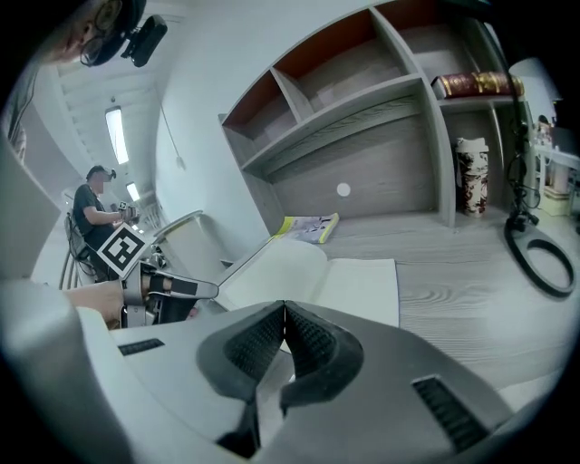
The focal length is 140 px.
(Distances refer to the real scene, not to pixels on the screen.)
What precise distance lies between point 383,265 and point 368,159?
32.6 cm

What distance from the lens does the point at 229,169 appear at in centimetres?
73.5

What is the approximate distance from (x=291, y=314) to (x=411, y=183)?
18.77 inches

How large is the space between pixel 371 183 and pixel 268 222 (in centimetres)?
42.6

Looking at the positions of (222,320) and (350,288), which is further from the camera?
(350,288)

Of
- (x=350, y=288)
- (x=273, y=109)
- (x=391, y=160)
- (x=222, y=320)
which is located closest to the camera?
(x=222, y=320)

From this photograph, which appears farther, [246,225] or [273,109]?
[246,225]

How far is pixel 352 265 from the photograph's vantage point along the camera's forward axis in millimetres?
263

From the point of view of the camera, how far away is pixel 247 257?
524 mm

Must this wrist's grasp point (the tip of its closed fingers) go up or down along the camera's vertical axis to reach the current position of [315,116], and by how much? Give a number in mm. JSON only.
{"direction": "up", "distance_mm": 335}

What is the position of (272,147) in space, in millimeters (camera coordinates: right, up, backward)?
(-52, 272, -385)

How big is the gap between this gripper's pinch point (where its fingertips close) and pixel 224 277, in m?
0.419

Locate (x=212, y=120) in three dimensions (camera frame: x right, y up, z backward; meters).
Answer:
(-0.448, 0.669, -0.601)

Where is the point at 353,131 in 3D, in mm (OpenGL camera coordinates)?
(190, 300, -324)

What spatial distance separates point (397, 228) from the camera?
0.308 m

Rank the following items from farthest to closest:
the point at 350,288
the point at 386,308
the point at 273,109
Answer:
the point at 273,109 → the point at 350,288 → the point at 386,308

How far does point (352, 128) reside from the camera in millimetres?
319

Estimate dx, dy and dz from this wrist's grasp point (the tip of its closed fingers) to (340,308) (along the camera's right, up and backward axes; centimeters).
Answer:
(8.7, -6.2, -8.3)

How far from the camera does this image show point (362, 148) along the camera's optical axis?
0.349m

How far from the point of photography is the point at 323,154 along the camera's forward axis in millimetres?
428

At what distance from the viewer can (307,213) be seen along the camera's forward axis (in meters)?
0.601

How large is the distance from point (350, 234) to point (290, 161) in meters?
0.350

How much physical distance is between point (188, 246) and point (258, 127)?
3.115ft

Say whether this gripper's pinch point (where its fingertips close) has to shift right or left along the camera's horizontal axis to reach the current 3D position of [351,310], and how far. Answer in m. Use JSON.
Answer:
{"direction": "right", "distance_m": 0.100}

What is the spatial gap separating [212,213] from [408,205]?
1.334m

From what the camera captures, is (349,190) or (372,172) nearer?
(372,172)

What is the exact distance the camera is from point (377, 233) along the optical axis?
1.093ft
